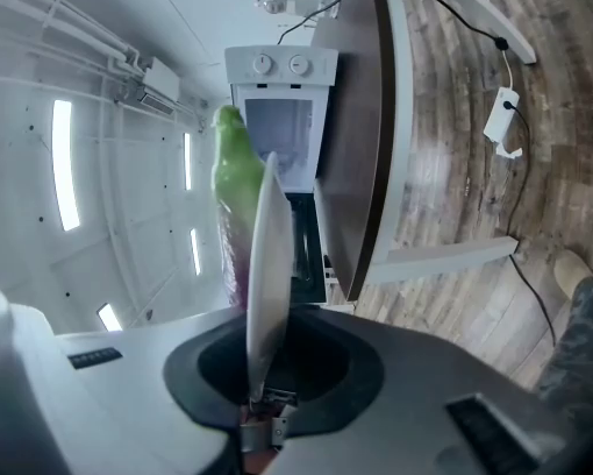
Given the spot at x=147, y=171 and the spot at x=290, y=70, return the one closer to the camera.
the spot at x=290, y=70
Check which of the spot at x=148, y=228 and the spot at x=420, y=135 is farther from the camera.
the spot at x=148, y=228
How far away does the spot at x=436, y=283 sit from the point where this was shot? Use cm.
about 89 cm
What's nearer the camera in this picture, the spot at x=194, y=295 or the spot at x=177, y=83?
the spot at x=177, y=83
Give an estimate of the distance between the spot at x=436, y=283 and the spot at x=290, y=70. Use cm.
about 120 cm
